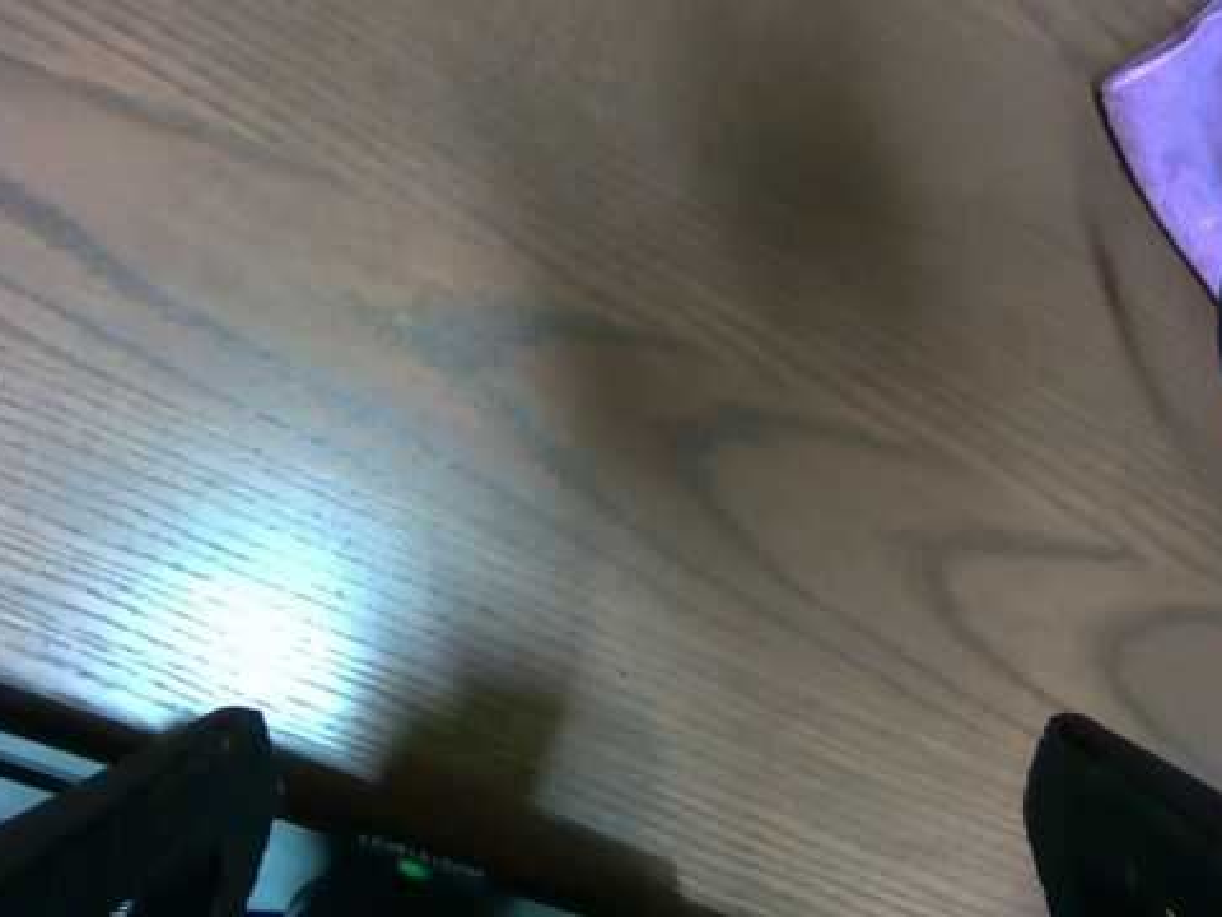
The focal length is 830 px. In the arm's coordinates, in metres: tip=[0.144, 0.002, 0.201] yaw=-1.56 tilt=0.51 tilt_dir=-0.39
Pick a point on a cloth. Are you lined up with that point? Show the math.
Cloth: at (1215, 100)
Going straight down, the gripper lands at: (516, 556)
Offset right in the image: about 0.296 m
Offset up in the image: about 0.194 m
Image right, in the arm's axes = (cos(yaw), sin(yaw)) = (cos(-1.56), sin(-1.56)) = (0.011, -1.000)
Image up, in the arm's axes = (-sin(yaw), cos(yaw)) = (1.000, 0.011)
Move = offset right * image right + offset up * image up = 0.296 * (0.011, -1.000) + 0.194 * (1.000, 0.011) = (0.197, -0.294) m
New position = tip + move = (0.144, 0.002) + (0.197, -0.294) = (0.341, -0.292) m
Length of the move = sqrt(0.197^2 + (-0.294)^2) = 0.354 m
Lined up (within 0.02 m)? 0.354 >= 0.02, so no
